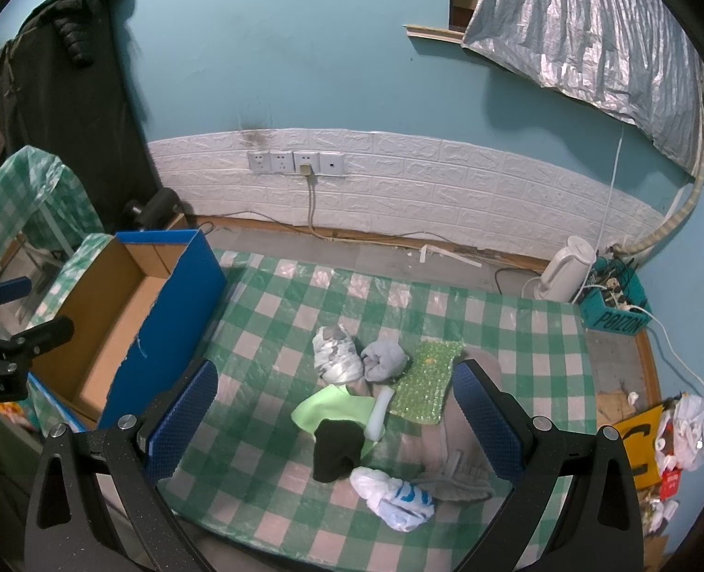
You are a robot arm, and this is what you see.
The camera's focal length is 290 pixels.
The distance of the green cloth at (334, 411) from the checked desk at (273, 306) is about 184 millimeters.
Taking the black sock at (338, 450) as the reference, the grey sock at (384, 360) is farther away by 61 millimeters.
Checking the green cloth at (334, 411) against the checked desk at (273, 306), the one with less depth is the green cloth.
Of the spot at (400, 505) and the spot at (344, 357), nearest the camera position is the spot at (400, 505).
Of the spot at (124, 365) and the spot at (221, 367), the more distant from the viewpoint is the spot at (221, 367).
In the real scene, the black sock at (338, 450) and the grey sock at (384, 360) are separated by 113 millimeters, point to point.
